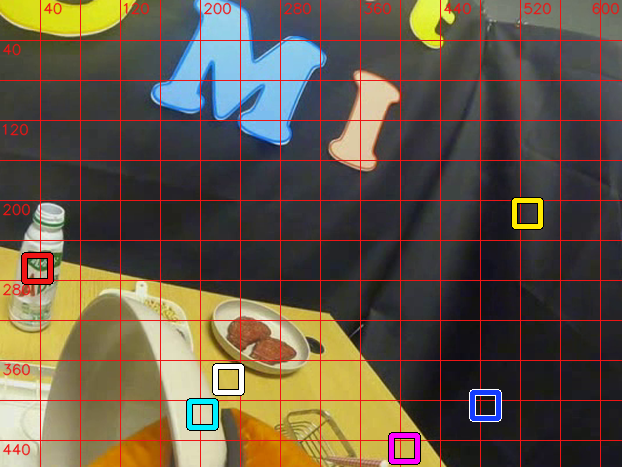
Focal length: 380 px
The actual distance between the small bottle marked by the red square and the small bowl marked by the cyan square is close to 38 cm.
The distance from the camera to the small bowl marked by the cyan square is 10 cm.
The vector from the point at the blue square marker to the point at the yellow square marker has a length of 62 cm.
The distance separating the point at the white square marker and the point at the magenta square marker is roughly 33 cm.
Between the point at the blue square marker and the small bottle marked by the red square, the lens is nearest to the small bottle marked by the red square.
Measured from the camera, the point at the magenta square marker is 53 cm away.
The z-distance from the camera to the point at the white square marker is 53 cm.
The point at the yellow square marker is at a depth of 100 cm.
